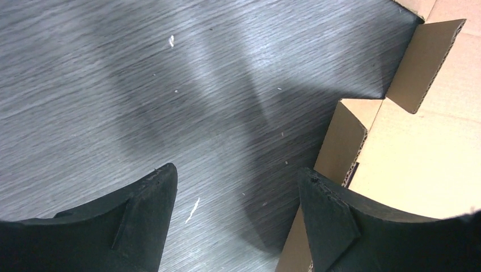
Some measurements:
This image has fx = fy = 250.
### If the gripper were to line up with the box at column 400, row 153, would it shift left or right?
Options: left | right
right

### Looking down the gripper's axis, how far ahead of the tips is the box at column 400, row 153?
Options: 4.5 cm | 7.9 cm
4.5 cm

